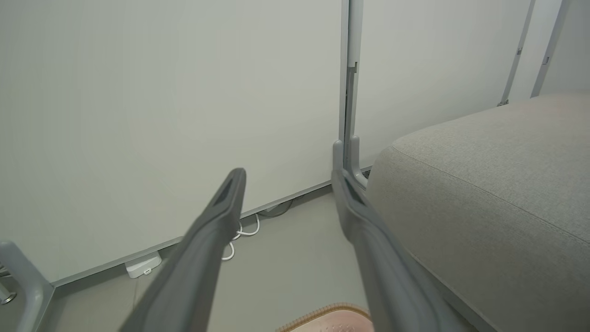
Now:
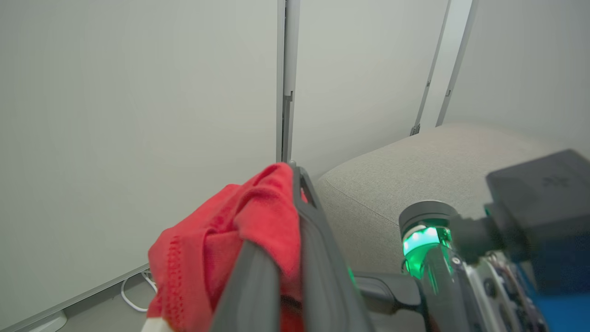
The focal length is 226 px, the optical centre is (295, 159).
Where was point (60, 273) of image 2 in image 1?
[159, 218]
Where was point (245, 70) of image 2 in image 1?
[311, 41]
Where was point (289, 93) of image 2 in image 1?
[353, 64]
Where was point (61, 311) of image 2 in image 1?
[157, 252]
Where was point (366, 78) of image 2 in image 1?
[441, 45]
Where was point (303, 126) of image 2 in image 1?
[368, 99]
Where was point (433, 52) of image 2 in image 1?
[525, 13]
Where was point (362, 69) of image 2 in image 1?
[436, 35]
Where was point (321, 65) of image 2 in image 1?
[388, 32]
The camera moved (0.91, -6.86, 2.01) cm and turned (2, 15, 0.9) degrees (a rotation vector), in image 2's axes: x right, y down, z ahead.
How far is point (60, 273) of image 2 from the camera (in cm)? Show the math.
Same point in image 1: (159, 218)
Lens distortion: too large to triangulate
Depth ≈ 48.7 cm
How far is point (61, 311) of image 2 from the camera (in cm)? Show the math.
Same point in image 1: (157, 252)
Lens distortion: too large to triangulate
Depth ≈ 53.7 cm
